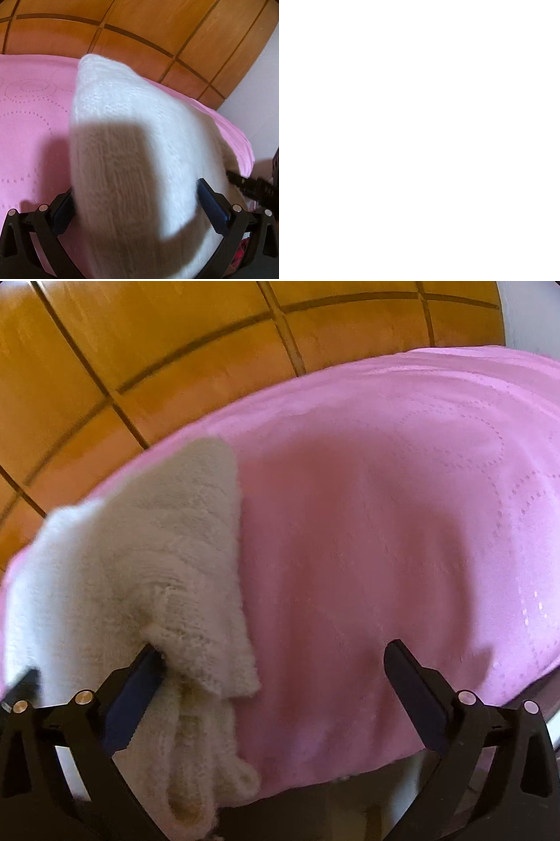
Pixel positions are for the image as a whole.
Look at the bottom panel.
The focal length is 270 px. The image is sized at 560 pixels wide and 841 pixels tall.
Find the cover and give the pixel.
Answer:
(428, 522)

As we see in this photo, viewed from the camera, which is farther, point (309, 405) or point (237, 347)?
point (237, 347)

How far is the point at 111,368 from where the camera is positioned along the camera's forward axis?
1.140ft

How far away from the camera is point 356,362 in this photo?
42.5 centimetres

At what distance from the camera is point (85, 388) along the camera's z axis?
35.3cm

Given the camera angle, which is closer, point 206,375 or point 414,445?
point 414,445

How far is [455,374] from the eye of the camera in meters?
0.260

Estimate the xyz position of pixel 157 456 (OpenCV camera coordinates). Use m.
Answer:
(-0.219, -0.190, 0.420)

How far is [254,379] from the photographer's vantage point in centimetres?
46.1

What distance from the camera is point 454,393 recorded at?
226 mm

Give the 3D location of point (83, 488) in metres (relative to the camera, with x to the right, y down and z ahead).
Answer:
(-0.495, -0.187, 0.517)

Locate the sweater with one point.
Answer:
(139, 574)

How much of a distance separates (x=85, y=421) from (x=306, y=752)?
0.667 metres

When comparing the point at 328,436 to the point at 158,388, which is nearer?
the point at 328,436

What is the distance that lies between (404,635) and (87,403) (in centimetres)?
65.5

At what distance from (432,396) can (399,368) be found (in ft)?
0.567

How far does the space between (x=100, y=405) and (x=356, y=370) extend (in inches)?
20.33

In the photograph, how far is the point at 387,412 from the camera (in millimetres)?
227

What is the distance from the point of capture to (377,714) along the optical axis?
4.29 inches
